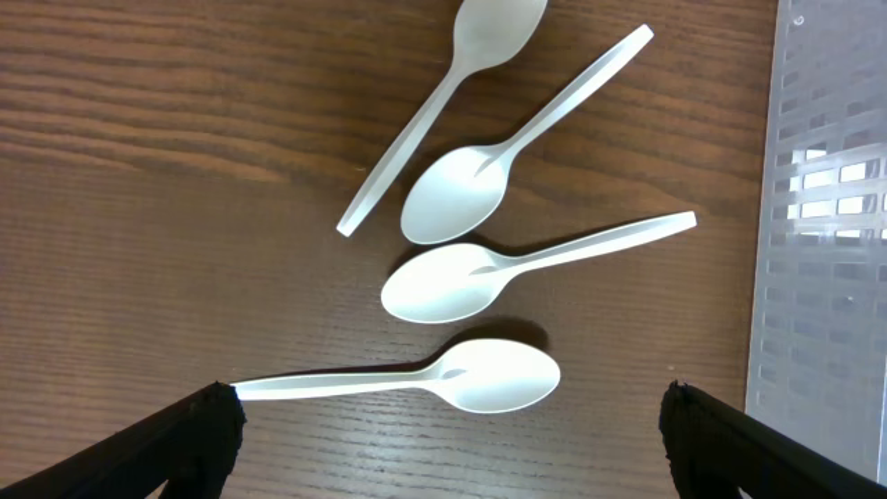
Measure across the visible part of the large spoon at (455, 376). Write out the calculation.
Actual span ≈ 14.0 cm
Opposite edges: (283, 376), (559, 376)
Span in the image = 559 - 283 = 276 px
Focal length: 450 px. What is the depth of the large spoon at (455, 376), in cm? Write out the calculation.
Distance from the camera = focal length × actual span / span in the image = 450 × 14.0 / 276 = 22.8 cm
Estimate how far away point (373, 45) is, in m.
0.231
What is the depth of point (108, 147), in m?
0.227
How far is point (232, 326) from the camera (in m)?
0.230
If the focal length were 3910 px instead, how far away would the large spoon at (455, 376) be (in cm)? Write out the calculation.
Distance from the camera = focal length × actual span / span in the image = 3910 × 14.0 / 276 = 198.3 cm
